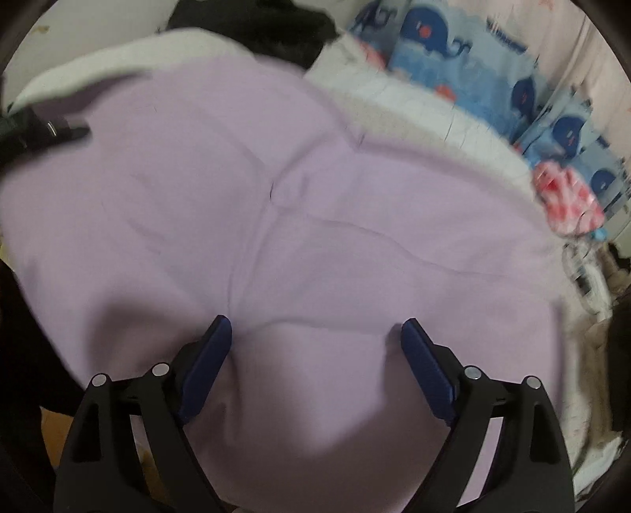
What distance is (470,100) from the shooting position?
684 millimetres

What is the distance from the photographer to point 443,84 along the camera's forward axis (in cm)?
68.9

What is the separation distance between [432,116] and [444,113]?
0.085 m

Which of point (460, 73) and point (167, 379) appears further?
point (460, 73)

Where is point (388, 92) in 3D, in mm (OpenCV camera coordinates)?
(230, -509, 600)

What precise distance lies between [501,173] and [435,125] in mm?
240

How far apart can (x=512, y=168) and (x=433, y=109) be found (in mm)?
318

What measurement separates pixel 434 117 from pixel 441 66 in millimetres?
381

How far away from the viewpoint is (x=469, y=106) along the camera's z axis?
27.65 inches

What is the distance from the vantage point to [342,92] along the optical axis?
0.556m

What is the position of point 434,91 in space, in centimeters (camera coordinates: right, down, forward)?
(48.4, -67.4, 72.7)

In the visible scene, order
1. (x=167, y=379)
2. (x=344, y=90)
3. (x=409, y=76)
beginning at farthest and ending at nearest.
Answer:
(x=409, y=76) → (x=344, y=90) → (x=167, y=379)

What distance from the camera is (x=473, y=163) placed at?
501mm

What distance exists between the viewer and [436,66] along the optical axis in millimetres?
649

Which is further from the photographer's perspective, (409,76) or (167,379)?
(409,76)

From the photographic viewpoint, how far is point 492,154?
0.552 meters

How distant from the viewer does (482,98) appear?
2.150ft

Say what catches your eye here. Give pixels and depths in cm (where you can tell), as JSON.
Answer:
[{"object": "white quilted bed", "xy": [426, 118], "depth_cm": 56.1}, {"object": "large lilac cloth garment", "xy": [300, 221]}]
